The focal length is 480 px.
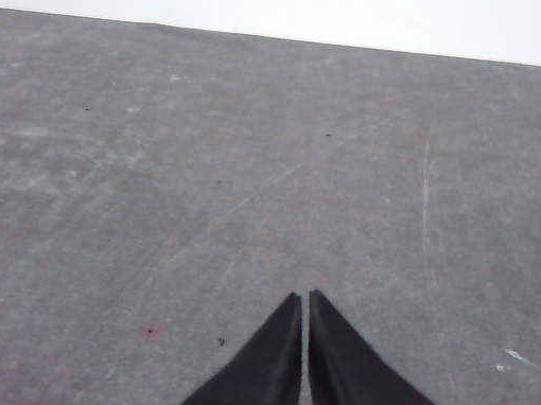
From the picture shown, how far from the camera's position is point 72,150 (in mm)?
395

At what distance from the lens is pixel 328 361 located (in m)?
0.089

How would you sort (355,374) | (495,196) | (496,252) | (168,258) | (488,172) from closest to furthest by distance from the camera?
(355,374) < (168,258) < (496,252) < (495,196) < (488,172)

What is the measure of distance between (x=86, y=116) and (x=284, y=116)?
18.2 centimetres

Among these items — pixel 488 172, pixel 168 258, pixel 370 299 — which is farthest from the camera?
pixel 488 172

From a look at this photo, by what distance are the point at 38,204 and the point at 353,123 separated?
0.936 feet

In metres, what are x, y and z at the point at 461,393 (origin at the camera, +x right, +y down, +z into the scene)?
(0.093, 0.093, 0.230)

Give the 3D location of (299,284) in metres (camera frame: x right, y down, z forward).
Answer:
(0.017, 0.049, 0.286)

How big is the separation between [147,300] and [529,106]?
48.3cm

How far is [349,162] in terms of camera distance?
0.407 metres

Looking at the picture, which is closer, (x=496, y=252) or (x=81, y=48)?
(x=496, y=252)

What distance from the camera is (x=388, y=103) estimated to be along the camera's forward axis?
0.519m

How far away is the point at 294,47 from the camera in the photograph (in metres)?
0.659

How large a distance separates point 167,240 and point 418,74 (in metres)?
0.429

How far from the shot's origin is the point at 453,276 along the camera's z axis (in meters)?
0.298

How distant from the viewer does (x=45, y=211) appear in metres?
0.329

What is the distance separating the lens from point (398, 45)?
67.0 centimetres

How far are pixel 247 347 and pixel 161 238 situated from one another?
0.229 meters

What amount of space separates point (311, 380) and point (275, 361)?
29 millimetres

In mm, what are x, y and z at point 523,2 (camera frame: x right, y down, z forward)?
(338, -268, 619)

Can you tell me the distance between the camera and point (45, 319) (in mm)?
257

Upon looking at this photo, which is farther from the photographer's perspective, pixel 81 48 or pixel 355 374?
pixel 81 48

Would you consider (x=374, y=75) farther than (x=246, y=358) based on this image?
Yes
